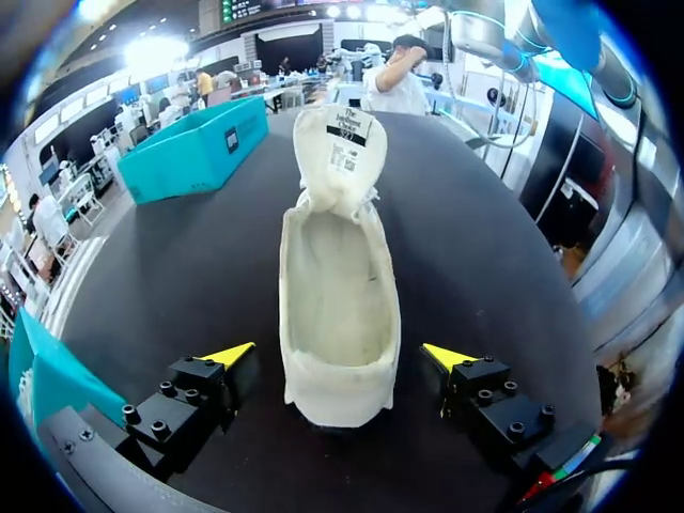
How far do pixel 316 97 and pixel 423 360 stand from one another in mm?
3259

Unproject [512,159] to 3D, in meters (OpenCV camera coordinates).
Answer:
(1.430, -0.848, 1.325)

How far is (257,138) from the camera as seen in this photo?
0.539 m

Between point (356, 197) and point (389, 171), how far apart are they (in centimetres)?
30.0

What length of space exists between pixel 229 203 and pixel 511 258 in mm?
476

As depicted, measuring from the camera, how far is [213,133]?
333mm

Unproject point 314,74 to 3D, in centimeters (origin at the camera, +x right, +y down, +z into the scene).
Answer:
(-58.9, -436.0, 388.8)

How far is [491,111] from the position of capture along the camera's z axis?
1441 mm

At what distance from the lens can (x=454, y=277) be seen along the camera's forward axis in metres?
0.253

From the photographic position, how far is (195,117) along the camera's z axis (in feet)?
1.784

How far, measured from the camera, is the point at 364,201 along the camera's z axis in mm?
165

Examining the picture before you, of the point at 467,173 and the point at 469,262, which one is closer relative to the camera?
the point at 469,262

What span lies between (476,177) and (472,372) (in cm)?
50.6

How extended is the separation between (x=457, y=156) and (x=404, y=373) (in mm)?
558

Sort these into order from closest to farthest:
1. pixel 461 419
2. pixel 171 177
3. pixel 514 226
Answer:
pixel 461 419, pixel 514 226, pixel 171 177

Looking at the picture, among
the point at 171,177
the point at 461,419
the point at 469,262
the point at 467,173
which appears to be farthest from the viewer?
the point at 467,173

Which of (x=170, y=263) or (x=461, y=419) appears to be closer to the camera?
(x=461, y=419)

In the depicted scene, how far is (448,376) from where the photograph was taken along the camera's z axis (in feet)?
0.236

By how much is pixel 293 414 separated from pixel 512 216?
1.545 ft

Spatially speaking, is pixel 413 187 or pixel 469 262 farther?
pixel 413 187

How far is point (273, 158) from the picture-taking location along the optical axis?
0.474m

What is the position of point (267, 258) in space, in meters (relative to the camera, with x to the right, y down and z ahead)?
(-0.091, -0.005, 0.276)

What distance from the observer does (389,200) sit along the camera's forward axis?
0.352m
